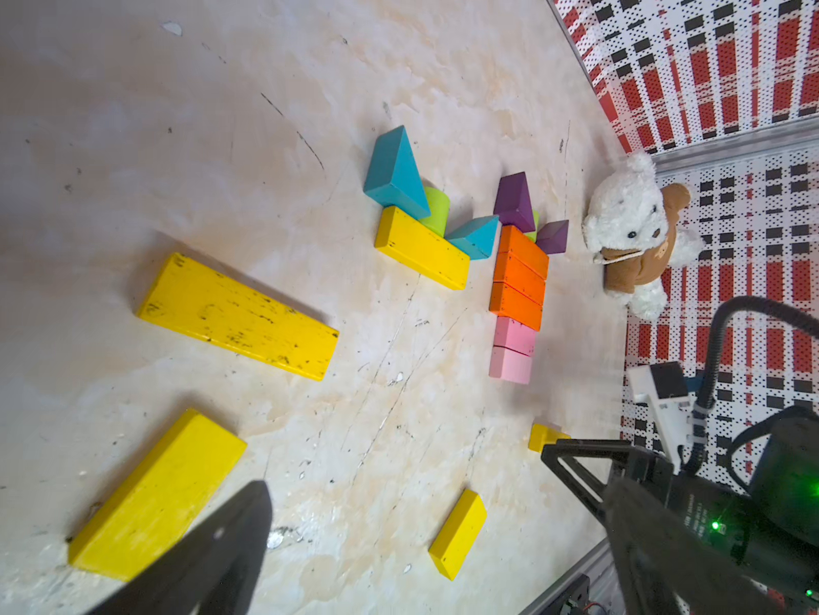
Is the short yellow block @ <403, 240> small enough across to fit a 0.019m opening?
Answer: no
